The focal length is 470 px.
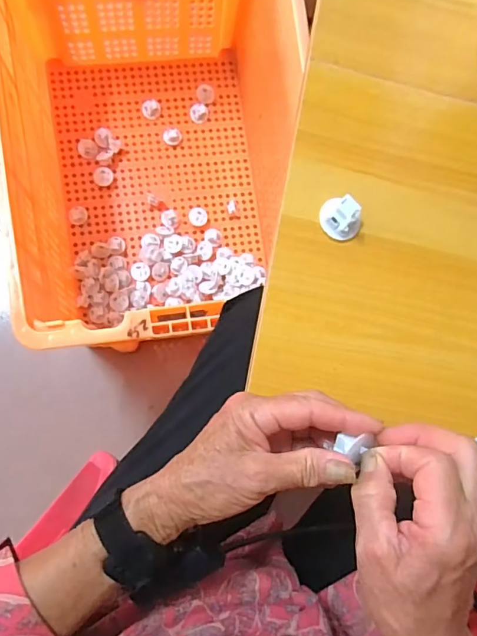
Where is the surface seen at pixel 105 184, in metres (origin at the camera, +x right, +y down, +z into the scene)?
(-0.238, -0.227, 0.872)

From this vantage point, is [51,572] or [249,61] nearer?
[51,572]

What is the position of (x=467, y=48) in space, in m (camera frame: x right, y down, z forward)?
(0.191, -0.220, 0.434)

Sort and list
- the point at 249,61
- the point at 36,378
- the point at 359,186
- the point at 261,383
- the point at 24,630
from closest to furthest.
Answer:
the point at 24,630 → the point at 261,383 → the point at 359,186 → the point at 36,378 → the point at 249,61

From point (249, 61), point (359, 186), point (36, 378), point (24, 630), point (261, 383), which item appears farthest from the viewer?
point (249, 61)

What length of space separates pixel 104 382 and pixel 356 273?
22.57 inches

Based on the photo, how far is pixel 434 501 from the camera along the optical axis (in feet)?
0.793

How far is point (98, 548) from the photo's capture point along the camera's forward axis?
0.270 m

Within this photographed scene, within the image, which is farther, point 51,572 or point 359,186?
point 359,186

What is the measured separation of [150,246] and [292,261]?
1.728 feet

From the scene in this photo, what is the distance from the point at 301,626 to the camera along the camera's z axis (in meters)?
0.317

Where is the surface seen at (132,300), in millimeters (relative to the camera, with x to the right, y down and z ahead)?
(-186, -23, 831)

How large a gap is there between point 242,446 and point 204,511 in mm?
46

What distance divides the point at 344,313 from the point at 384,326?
35mm

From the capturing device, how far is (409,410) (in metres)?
0.372

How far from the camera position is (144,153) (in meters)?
0.896

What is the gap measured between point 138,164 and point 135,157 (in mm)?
12

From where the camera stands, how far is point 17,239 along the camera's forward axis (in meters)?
0.552

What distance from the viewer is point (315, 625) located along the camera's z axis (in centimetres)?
32.0

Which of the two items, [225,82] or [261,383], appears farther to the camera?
[225,82]

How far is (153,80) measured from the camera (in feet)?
3.048

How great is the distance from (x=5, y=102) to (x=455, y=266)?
54.7cm

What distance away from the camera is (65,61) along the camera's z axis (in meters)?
0.903
